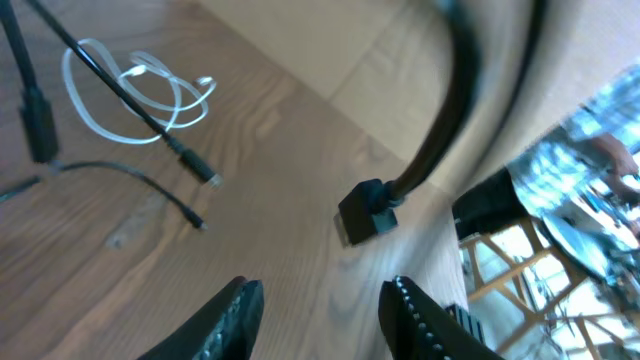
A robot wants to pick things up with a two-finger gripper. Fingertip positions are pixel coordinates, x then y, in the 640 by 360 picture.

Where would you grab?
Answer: [[5, 130], [60, 135]]

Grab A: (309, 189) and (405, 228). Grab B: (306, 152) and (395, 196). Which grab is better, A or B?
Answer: A

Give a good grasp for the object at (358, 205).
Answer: [[330, 179], [394, 255]]

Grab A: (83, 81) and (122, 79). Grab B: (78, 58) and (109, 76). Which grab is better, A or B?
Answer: A

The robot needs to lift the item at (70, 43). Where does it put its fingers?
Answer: [[88, 82], [118, 78]]

